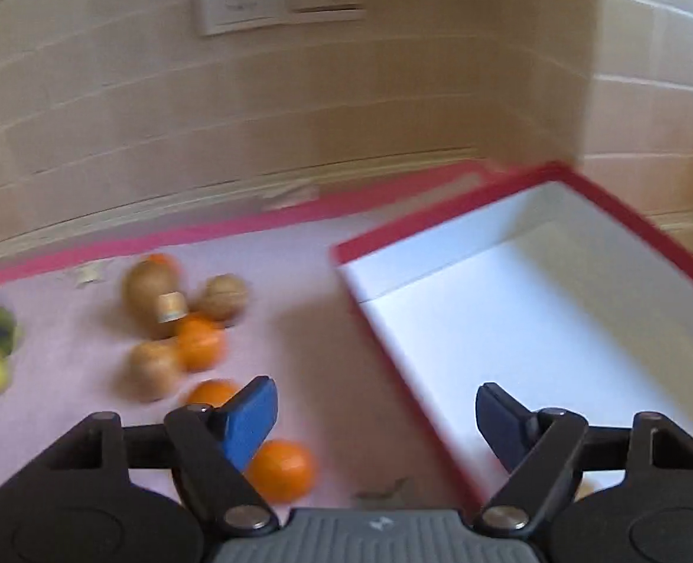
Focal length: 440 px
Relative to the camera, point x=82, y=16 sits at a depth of 35 cm.
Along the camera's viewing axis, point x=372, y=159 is 52 cm out.
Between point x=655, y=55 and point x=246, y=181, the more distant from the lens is point x=246, y=181.
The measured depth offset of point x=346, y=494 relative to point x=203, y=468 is 18 cm.
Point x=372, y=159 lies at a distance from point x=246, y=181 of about 16 cm.
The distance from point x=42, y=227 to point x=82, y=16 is 28 cm.
